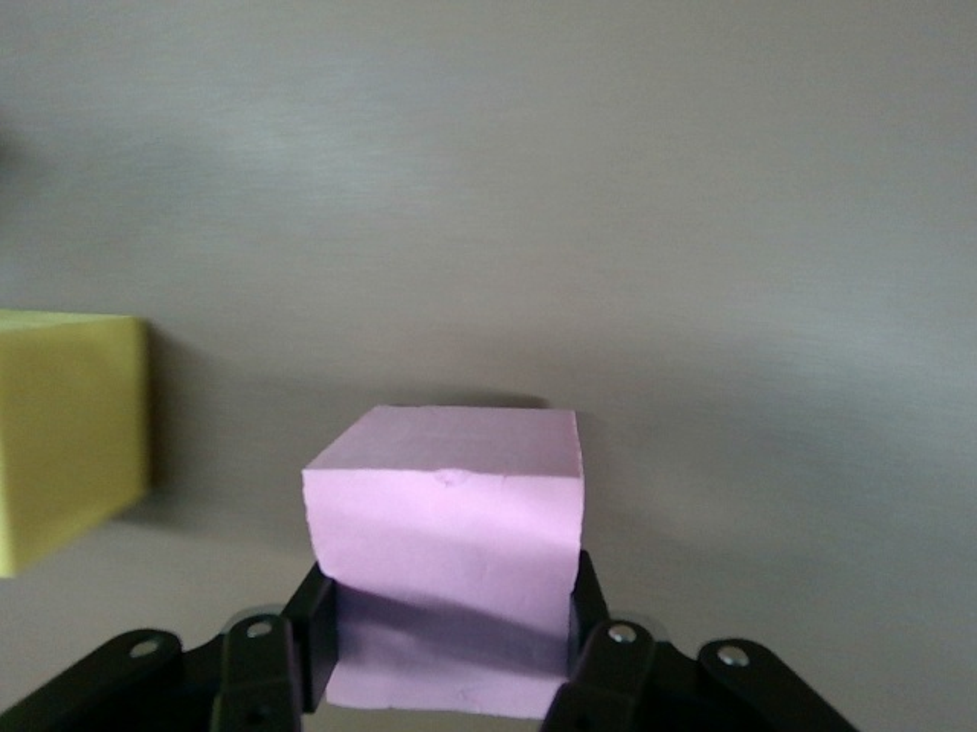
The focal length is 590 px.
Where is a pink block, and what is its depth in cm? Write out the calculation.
Position in the image: (446, 510)
Edge pixels: (317, 556), (576, 565)
Size in pixels = √((576 − 317)² + (565 − 556)²) = 259 px
Physical size ≈ 5.8 cm
Distance = focal length × physical size / size in pixels = 590 × 5.8 / 259 = 13.2 cm
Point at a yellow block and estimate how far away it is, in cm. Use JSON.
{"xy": [72, 369], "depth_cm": 16.7}
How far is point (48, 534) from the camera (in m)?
0.161
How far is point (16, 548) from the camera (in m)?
0.150
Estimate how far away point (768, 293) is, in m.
0.188
